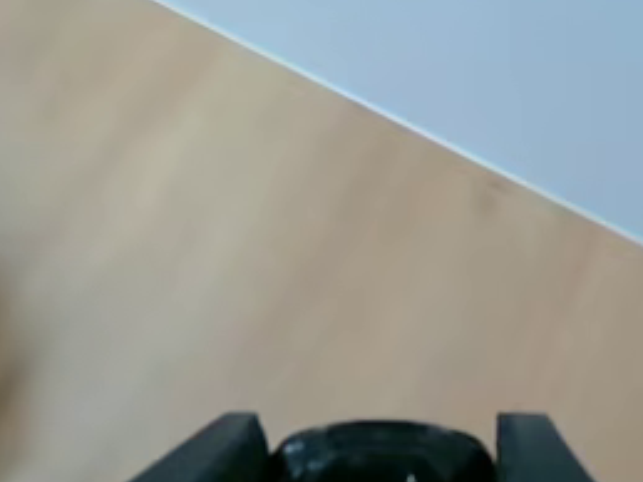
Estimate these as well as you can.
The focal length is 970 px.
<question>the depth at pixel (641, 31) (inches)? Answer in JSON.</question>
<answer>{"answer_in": 10.5}</answer>
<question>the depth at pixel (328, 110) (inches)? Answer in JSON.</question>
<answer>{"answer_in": 15.6}</answer>
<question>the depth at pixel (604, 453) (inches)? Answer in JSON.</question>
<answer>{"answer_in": 13.1}</answer>
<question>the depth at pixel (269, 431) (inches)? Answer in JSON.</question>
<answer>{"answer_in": 13.6}</answer>
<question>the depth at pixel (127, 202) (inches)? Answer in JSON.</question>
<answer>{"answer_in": 15.2}</answer>
